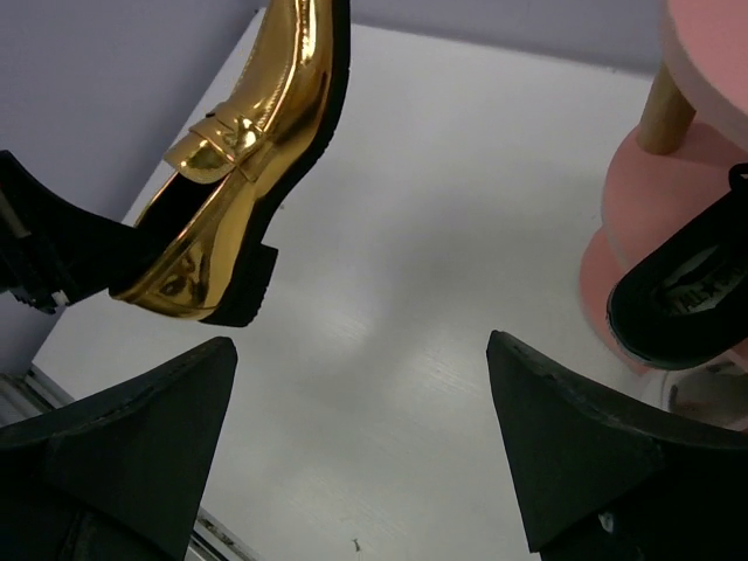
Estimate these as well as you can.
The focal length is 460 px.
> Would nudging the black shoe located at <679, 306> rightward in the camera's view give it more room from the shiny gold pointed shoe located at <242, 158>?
yes
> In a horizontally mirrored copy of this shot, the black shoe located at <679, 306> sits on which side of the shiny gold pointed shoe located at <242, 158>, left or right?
left
